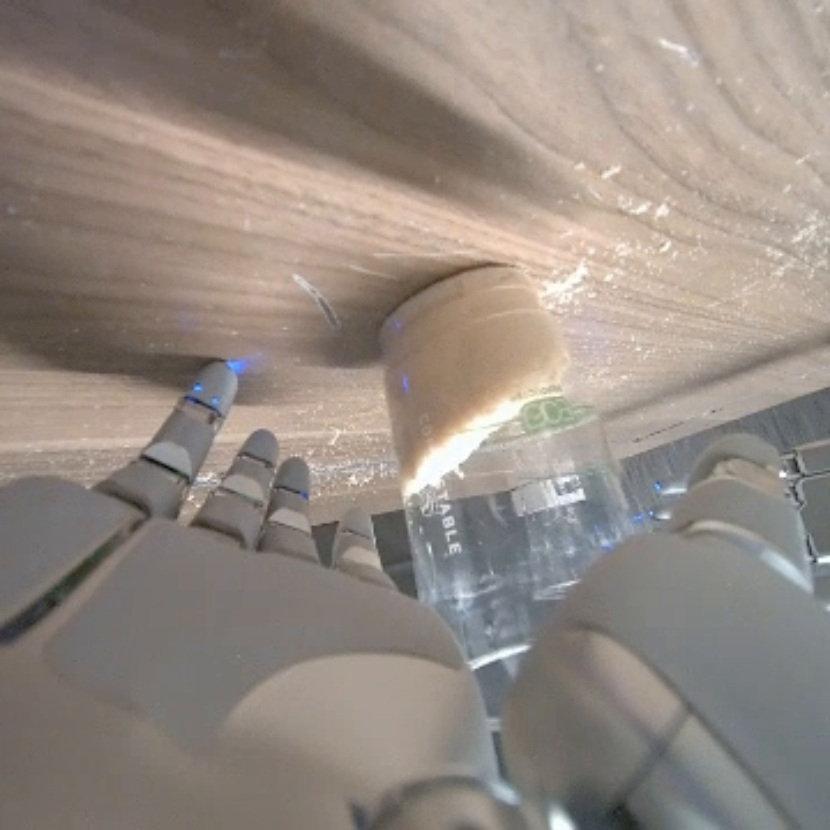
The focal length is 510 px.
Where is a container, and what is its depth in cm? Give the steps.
Position in the image: (508, 471)
Opposite edges: (401, 487), (605, 436)
Size in the image = √((605 - 401)² + (487 - 436)²) = 210 px
Physical size ≈ 6.8 cm
Depth = focal length · physical size / size in the image = 510 · 6.8 / 210 = 16.5 cm
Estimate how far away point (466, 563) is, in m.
0.158
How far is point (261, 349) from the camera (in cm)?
18.7
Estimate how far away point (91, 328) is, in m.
0.147
